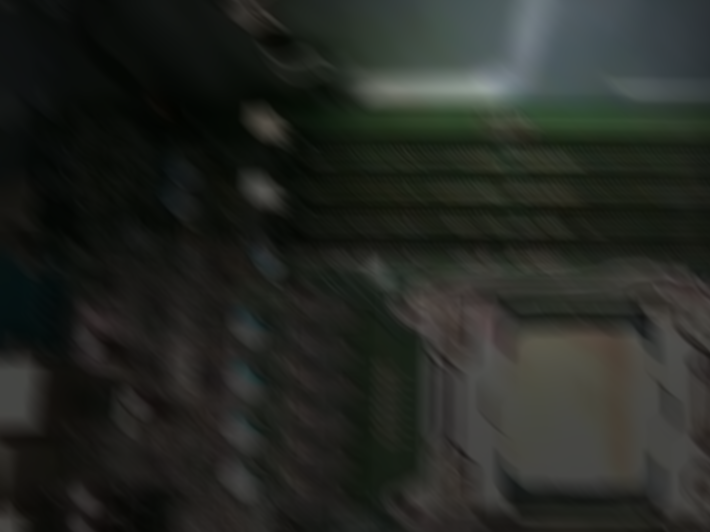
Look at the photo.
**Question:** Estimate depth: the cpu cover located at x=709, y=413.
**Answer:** It's roughly 16.9 centimeters from the lens.

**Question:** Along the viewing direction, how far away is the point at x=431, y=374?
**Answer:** It's 18.2 centimeters away.

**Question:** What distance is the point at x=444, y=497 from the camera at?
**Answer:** Approximately 17.2 centimeters.

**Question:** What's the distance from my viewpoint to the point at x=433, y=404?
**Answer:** About 17.9 centimeters.

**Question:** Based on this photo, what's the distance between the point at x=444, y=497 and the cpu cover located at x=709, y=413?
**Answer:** Roughly 7.6 centimeters in a straight line.

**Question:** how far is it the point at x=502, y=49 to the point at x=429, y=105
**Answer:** Estimated: 3.3 centimeters.

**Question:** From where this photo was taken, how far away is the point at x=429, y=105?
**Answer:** About 20.7 centimeters.

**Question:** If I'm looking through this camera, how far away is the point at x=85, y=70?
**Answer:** The camera is 19.0 centimeters from the point at x=85, y=70.

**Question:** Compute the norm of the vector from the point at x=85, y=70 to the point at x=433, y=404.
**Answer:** Roughly 13.1 centimeters in a straight line.

